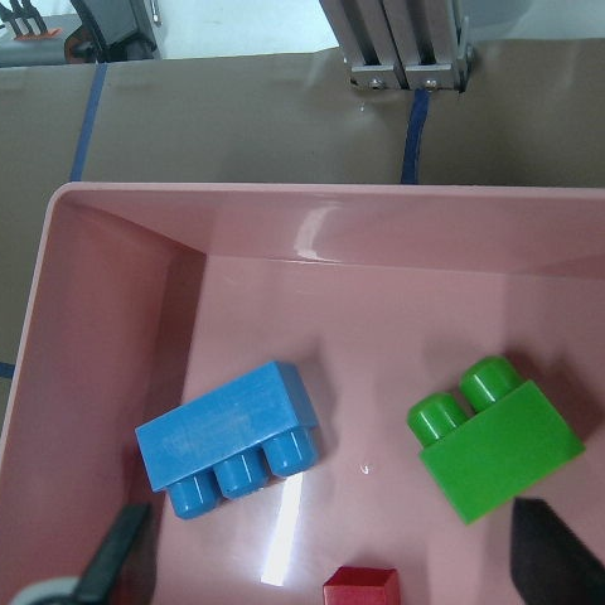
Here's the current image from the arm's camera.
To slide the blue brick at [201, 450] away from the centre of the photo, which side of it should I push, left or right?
Right.
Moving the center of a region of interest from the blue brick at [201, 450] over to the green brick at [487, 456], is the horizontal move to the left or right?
Right.
